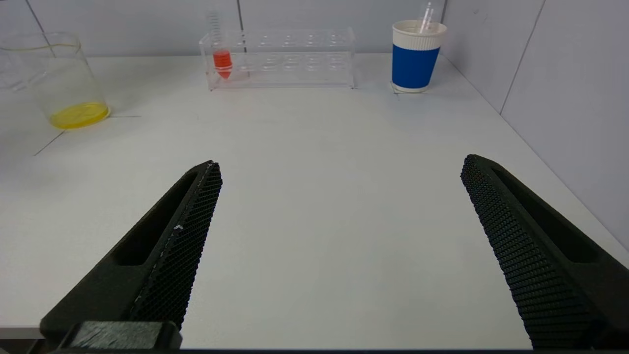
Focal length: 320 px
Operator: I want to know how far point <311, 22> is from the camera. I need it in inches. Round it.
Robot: 25
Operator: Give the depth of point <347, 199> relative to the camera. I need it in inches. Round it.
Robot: 12
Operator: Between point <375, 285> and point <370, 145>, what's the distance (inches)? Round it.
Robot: 8
